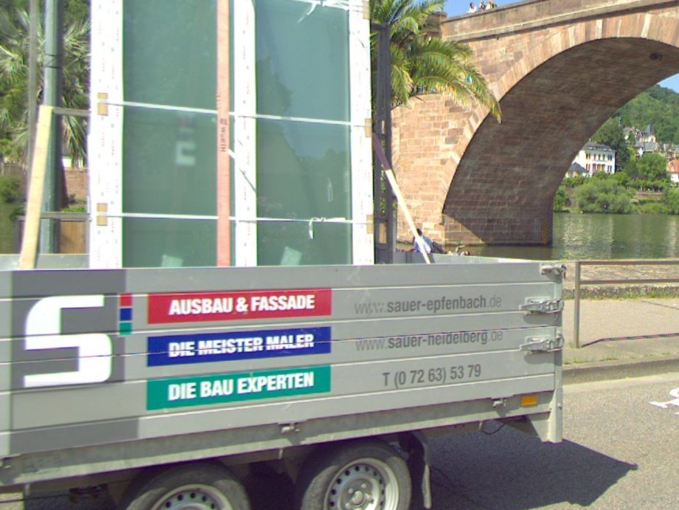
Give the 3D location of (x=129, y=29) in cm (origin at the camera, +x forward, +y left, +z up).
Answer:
(370, 105, 109)

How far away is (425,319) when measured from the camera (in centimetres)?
323

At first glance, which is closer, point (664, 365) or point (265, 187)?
point (265, 187)

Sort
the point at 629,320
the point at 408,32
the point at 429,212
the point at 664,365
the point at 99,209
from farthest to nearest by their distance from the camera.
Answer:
the point at 629,320 → the point at 664,365 → the point at 408,32 → the point at 429,212 → the point at 99,209

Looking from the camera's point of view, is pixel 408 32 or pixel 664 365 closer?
pixel 408 32

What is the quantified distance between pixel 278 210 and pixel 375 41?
1119mm

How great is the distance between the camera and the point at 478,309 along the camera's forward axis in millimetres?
3340

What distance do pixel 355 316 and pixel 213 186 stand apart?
1248mm

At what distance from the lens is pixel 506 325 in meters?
3.40

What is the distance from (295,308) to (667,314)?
25.8 ft

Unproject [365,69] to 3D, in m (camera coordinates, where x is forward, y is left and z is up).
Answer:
(4.23, -0.15, 1.05)

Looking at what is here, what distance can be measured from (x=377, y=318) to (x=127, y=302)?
1011 mm

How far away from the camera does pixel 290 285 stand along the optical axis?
2.98 m

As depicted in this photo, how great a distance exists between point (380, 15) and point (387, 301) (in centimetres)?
185

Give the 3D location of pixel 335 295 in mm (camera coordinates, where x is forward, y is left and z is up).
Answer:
(3052, 18, -160)

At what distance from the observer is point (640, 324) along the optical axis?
8748 mm

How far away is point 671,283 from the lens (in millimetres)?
11836

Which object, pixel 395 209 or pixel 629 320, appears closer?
pixel 395 209

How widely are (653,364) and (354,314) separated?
17.5ft

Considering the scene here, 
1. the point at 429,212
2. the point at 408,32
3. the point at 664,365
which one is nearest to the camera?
the point at 429,212

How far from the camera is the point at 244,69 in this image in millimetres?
3926

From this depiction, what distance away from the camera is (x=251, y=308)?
115 inches

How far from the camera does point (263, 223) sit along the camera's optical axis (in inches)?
129
